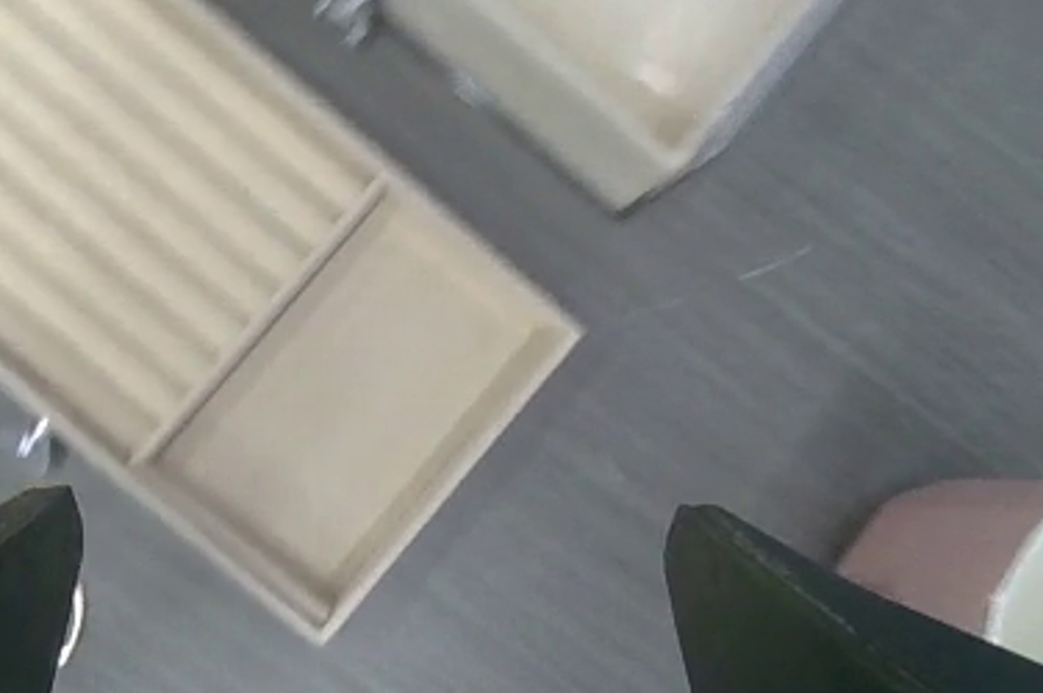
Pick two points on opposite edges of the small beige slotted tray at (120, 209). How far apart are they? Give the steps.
Real size: about 13.5 cm
Edge pixels: (43, 415), (315, 97)
Size in the image = sqrt((315 - 43)^2 + (415 - 97)^2) = 418 px
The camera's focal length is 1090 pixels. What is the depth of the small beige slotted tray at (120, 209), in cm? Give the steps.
Distance = focal length * real size / size in the image = 1090 * 13.5 / 418 = 35.2 cm
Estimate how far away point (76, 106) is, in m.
0.356
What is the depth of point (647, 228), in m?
0.385
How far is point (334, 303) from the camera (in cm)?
36.9
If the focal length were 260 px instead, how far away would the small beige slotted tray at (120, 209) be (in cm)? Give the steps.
Distance = focal length * real size / size in the image = 260 * 13.5 / 418 = 8.4 cm
